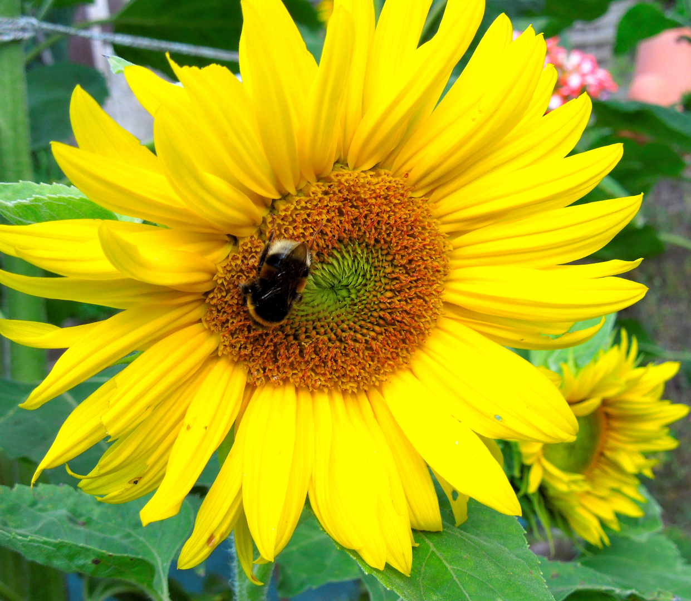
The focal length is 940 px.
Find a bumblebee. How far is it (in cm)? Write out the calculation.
Position in the image: (277, 281)
Edges: (258, 323), (295, 242)
Span in pixels = √((295 - 258)² + (323 - 242)²) = 89 px
Physical span ≈ 2.2 cm
Depth = focal length · physical span / span in pixels = 940 · 2.2 / 89 = 23.2 cm
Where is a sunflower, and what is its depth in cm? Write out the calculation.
Position in the image: (606, 440)
Edges: (571, 527), (637, 345)
Span in pixels = √((637 - 571)² + (527 - 345)²) = 194 px
Physical span ≈ 6.6 cm
Depth = focal length · physical span / span in pixels = 940 · 6.6 / 194 = 32.0 cm
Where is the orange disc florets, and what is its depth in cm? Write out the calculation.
Position in the image: (341, 284)
Edges: (248, 371), (429, 201)
Span in pixels = √((429 - 248)² + (371 - 201)²) = 248 px
Physical span ≈ 6.4 cm
Depth = focal length · physical span / span in pixels = 940 · 6.4 / 248 = 24.3 cm
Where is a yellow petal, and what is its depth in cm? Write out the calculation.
Position in the image: (538, 294)
Edges: (446, 288), (641, 297)
Span in pixels = √((641 - 446)² + (297 - 288)²) = 195 px
Physical span ≈ 4.7 cm
Depth = focal length · physical span / span in pixels = 940 · 4.7 / 195 = 22.7 cm
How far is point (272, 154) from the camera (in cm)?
21.4
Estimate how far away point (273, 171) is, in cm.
22.0
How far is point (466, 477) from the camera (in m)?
0.222
